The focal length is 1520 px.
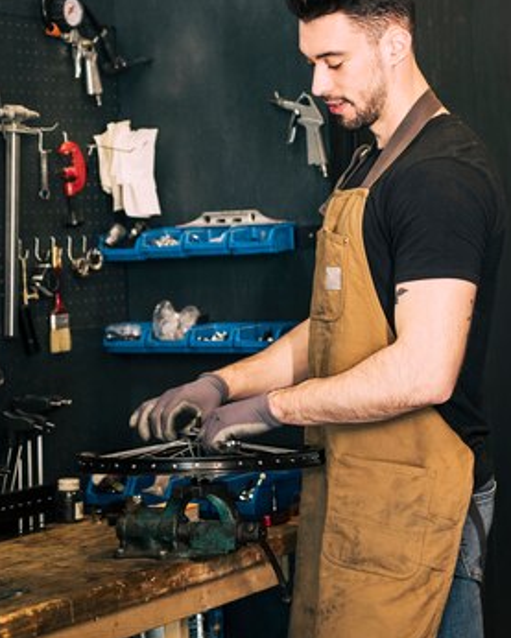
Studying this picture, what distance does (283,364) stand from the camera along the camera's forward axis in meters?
2.92

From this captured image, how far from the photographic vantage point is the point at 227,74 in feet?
10.8

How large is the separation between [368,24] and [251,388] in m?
0.73

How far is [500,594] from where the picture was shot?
141 inches

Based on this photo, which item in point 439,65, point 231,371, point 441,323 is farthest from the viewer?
point 439,65

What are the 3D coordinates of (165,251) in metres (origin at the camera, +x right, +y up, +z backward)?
(-0.19, 0.14, -3.23)

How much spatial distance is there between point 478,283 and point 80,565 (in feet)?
2.81

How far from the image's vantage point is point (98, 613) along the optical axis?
249 centimetres

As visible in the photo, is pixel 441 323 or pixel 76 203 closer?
pixel 441 323

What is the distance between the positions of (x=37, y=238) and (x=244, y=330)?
1.63 feet

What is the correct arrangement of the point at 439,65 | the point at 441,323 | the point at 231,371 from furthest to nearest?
the point at 439,65, the point at 231,371, the point at 441,323

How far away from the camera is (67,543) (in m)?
2.90

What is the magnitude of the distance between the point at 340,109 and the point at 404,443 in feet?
1.97

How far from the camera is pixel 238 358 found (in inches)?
129

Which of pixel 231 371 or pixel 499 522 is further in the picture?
pixel 499 522

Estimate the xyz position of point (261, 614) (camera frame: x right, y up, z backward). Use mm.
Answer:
(12, -621, -3207)

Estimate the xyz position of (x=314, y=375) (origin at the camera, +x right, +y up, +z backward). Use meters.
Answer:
(0.11, -0.10, -2.75)

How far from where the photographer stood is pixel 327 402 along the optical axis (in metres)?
2.53

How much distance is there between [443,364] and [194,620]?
1.10 metres

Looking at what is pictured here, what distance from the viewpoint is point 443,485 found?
2565mm

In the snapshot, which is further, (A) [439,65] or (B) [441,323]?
(A) [439,65]

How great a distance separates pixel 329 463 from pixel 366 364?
0.90 feet

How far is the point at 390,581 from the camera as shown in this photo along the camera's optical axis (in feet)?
8.39
